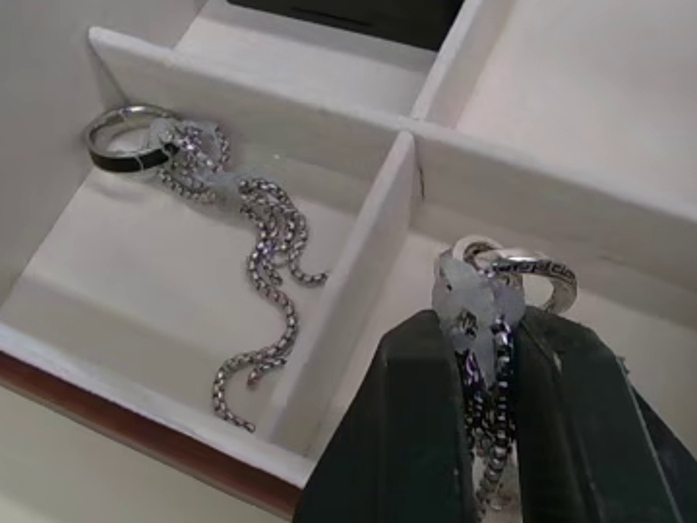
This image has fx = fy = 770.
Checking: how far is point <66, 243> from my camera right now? 7.4 inches
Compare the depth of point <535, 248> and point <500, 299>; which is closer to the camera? point <500, 299>
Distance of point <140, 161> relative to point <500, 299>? 4.5 inches
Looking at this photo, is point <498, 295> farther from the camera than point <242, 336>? no
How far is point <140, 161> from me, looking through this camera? 7.2 inches
